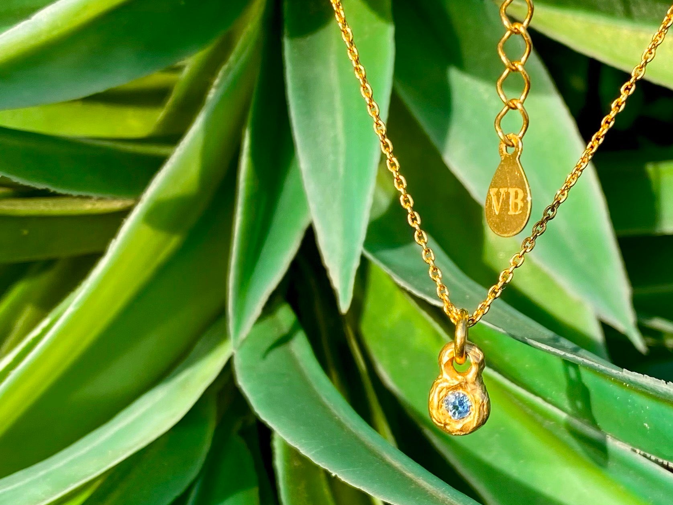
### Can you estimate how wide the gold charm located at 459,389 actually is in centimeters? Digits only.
0.6

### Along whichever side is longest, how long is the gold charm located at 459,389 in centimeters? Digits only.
1.3

